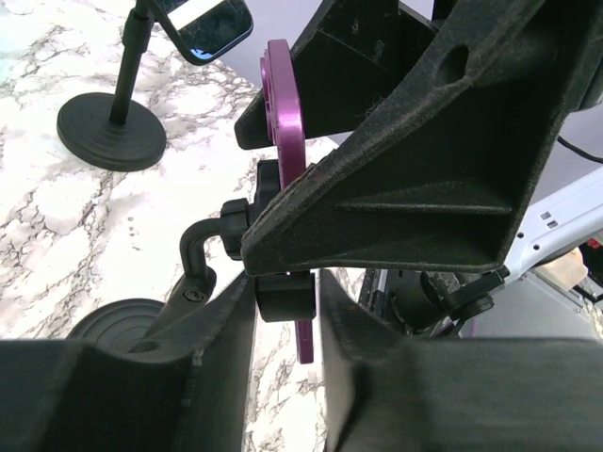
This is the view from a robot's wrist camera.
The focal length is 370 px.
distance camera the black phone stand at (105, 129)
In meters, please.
0.40 m
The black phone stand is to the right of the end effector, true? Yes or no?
no
